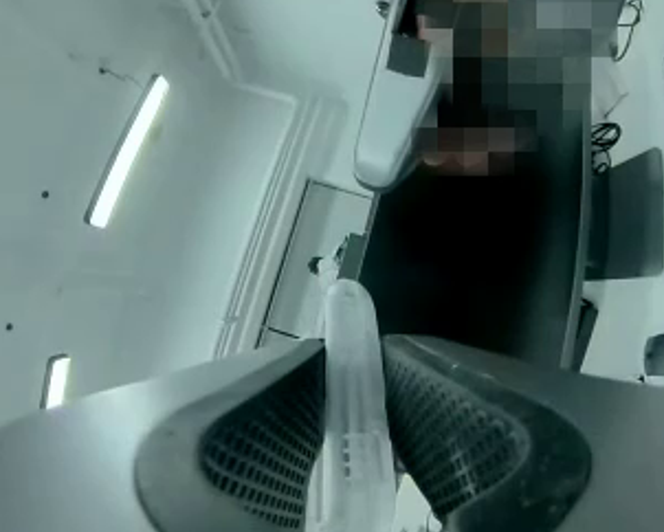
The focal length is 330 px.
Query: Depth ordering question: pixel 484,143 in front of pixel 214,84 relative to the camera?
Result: Yep
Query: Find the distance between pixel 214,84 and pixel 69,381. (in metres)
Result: 3.48
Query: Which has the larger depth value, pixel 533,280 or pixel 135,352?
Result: pixel 135,352
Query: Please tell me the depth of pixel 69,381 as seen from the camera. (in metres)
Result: 2.85
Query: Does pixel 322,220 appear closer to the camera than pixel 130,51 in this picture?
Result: Nope
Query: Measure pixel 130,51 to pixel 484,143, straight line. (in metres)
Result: 3.14
